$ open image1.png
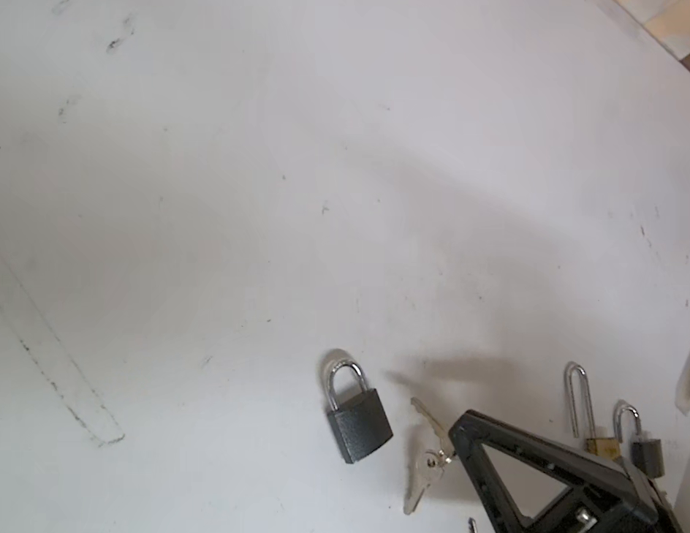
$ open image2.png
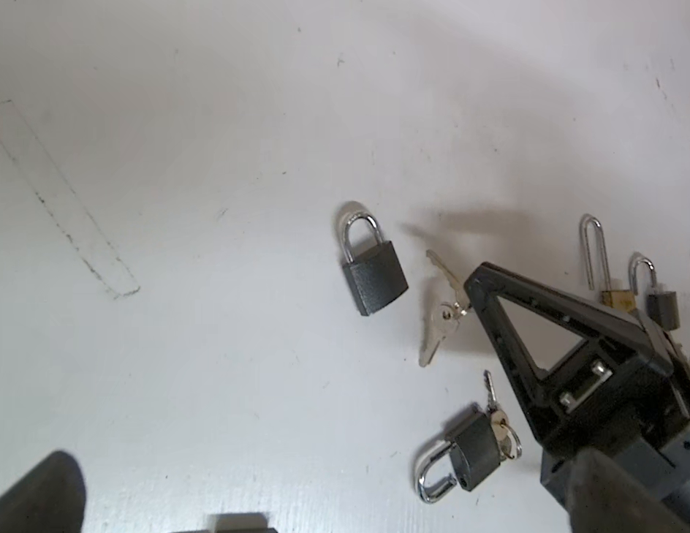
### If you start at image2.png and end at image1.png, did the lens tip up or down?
up

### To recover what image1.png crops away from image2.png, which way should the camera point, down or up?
down

